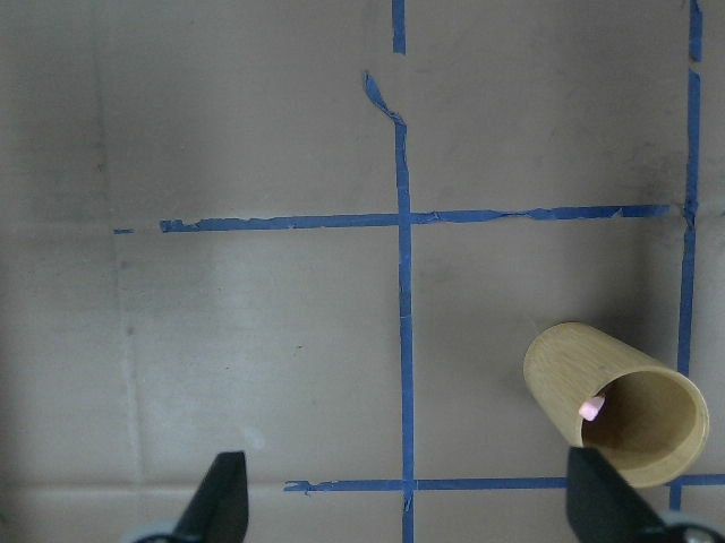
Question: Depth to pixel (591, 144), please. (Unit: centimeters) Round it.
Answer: 43 cm.

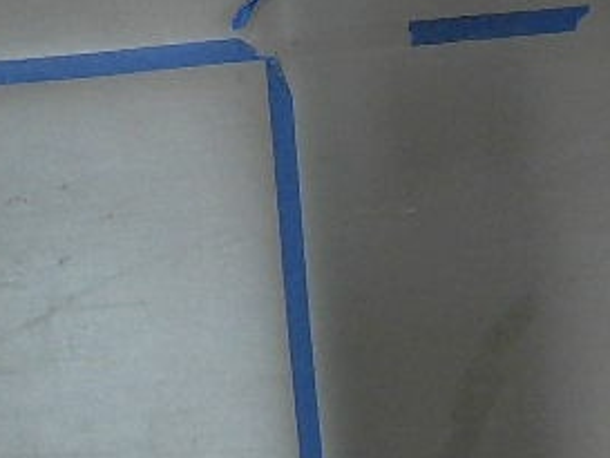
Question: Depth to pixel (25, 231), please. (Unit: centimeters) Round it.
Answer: 45 cm.

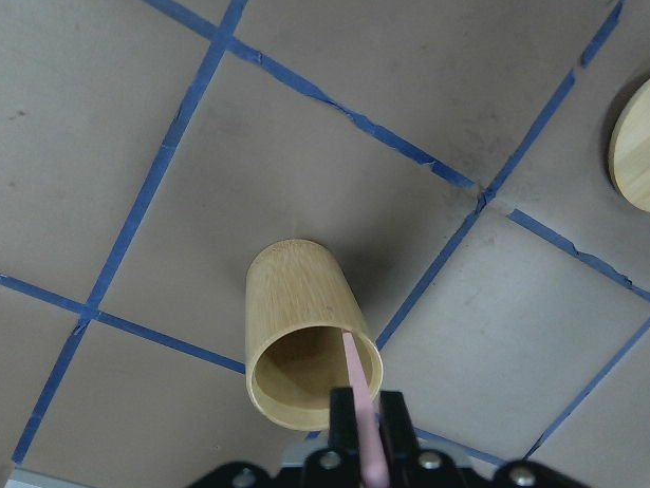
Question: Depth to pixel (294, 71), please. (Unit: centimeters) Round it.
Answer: 34 cm.

